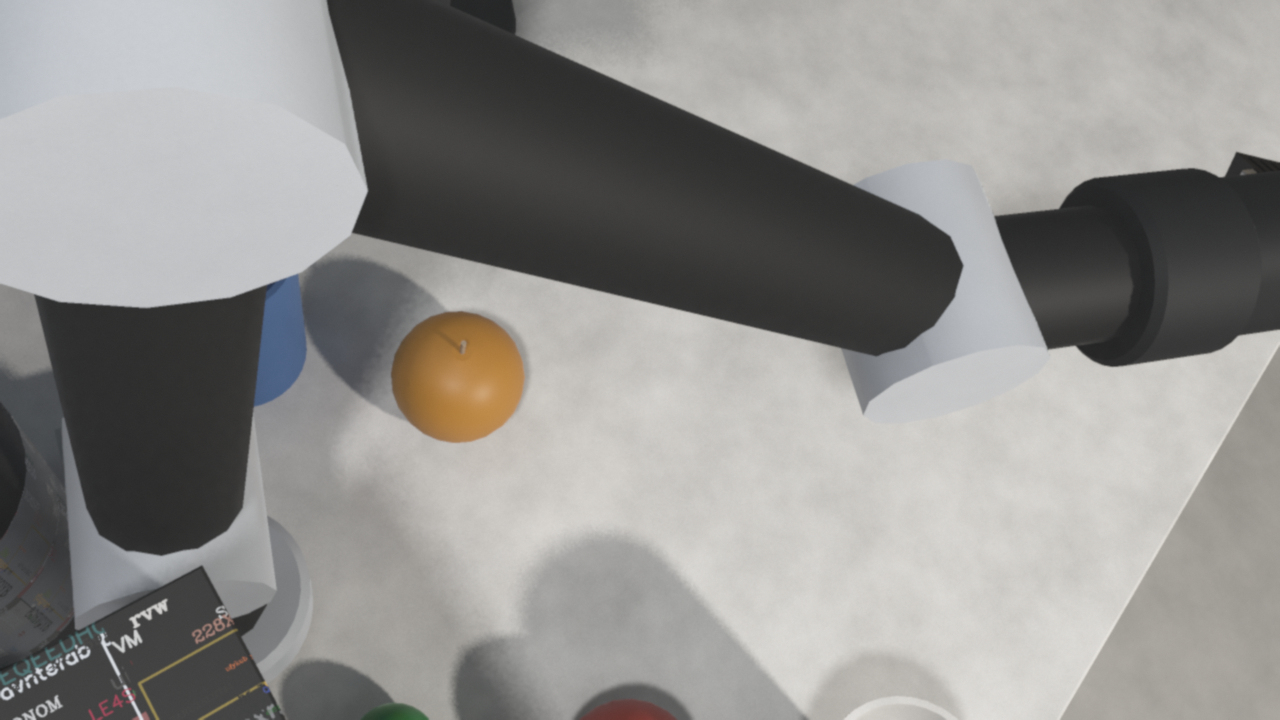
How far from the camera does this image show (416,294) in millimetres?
647

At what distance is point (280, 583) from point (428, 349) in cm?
12.6

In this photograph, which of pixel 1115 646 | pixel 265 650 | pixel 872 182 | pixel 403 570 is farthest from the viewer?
pixel 1115 646

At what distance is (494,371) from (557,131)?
1.115 feet

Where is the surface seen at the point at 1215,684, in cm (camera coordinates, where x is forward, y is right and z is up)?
(130.9, 62.8, -35.4)

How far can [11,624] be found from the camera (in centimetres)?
46.0

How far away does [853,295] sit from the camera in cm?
34.2

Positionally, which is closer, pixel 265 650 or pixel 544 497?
pixel 265 650

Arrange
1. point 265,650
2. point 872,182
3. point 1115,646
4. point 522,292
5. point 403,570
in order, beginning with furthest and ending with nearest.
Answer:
point 1115,646 → point 522,292 → point 403,570 → point 265,650 → point 872,182

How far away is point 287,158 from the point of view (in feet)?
0.604

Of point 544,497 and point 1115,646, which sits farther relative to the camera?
point 1115,646

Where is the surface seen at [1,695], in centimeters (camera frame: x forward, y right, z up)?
(26.6, -14.2, -7.4)

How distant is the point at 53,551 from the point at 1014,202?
1.882ft

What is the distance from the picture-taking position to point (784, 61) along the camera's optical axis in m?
0.764

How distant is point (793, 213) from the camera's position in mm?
311

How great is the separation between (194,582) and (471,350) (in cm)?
29.6

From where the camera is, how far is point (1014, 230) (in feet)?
1.345

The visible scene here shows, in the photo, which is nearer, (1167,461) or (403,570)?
(403,570)

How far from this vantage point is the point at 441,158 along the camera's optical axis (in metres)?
0.224

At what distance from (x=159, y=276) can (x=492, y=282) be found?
1.485 feet

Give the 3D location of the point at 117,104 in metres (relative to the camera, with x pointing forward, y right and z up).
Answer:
(0.163, -0.071, 0.035)

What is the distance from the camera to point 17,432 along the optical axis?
0.419 m
